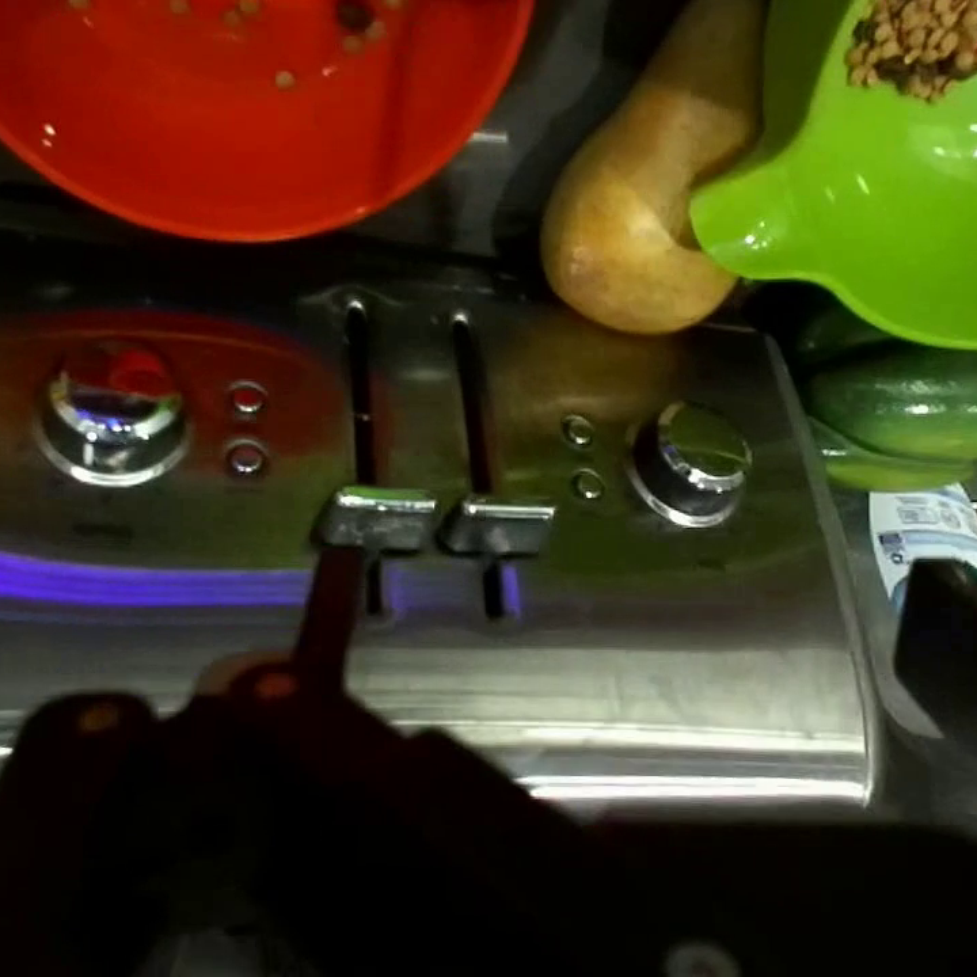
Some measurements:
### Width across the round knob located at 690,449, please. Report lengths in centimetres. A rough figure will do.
3 centimetres.

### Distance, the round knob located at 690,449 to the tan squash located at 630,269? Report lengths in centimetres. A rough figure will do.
5 centimetres.

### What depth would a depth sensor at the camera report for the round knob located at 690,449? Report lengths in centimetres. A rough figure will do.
29 centimetres.

